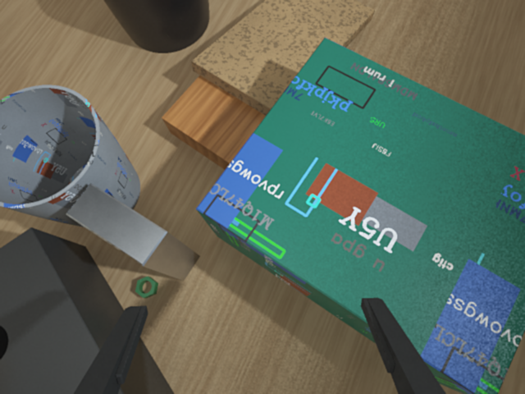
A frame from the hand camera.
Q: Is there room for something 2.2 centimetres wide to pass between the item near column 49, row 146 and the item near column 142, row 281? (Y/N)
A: Y.
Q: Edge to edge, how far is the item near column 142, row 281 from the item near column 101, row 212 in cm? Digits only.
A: 1.0
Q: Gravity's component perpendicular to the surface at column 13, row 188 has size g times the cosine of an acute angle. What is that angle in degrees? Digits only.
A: 85
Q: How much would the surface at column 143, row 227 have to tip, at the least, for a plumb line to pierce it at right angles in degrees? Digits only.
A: 0
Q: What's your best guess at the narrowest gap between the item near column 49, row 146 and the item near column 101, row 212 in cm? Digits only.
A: 0.5
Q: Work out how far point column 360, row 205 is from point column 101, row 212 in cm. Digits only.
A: 13.5
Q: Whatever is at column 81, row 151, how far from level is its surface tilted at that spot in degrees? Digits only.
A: 83
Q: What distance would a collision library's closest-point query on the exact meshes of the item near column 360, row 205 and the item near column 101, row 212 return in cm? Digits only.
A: 1.8
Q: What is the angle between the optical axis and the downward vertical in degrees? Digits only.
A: 19
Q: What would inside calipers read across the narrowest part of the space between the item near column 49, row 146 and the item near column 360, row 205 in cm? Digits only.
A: 6.1
